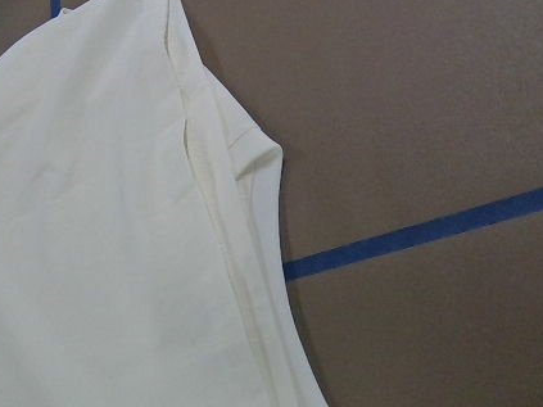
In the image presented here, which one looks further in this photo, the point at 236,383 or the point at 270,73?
the point at 270,73

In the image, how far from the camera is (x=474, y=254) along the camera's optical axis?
27.2 centimetres

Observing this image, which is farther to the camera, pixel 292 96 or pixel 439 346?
pixel 292 96

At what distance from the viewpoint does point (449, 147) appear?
0.293 m

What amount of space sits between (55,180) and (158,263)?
0.116 metres

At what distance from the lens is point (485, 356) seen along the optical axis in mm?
258

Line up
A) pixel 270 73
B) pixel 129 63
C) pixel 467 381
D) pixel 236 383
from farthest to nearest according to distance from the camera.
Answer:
pixel 129 63
pixel 270 73
pixel 236 383
pixel 467 381

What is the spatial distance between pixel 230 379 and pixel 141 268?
0.088m

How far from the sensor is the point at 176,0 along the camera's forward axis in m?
0.406

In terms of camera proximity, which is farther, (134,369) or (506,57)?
(134,369)

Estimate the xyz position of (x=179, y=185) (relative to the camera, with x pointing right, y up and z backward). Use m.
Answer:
(-0.055, 0.011, -0.354)

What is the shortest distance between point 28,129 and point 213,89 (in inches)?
6.15

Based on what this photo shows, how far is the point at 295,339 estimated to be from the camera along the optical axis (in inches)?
11.54

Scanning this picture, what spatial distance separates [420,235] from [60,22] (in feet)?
1.054

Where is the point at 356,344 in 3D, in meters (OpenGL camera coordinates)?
(0.040, -0.067, -0.282)

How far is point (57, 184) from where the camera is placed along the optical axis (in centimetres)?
40.1

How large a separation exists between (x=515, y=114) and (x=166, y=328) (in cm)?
20.8

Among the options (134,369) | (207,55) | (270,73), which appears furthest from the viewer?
(207,55)

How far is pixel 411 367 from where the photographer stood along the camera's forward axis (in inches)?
10.59

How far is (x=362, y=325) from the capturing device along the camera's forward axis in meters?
0.284

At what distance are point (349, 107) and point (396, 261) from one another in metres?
0.089

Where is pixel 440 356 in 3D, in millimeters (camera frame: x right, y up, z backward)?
(75, -67, -265)

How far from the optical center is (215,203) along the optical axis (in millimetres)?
339
